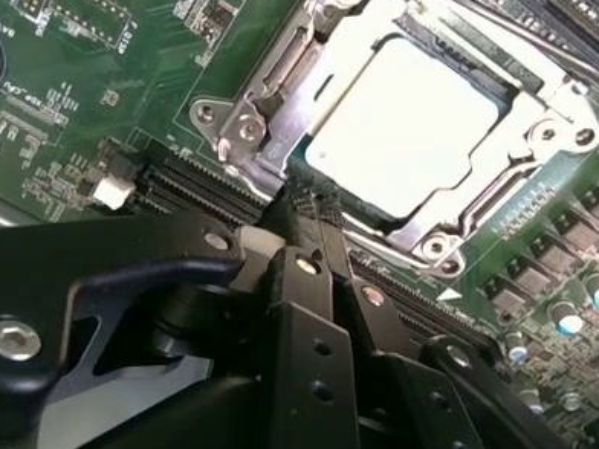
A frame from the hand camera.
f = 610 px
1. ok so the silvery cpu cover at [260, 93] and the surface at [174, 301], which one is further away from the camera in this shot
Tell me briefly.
The silvery cpu cover at [260, 93].
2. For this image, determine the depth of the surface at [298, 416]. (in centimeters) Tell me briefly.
I'd estimate 7.5 cm.
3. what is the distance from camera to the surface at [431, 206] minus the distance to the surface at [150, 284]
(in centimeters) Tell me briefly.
Roughly 8.9 cm farther from the camera.
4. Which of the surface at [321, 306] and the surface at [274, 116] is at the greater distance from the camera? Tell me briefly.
Farther: the surface at [274, 116]
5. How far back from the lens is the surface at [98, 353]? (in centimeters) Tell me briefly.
Around 9.3 cm.
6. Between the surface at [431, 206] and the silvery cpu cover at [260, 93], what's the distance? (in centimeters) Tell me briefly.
It comes to 6.1 cm.
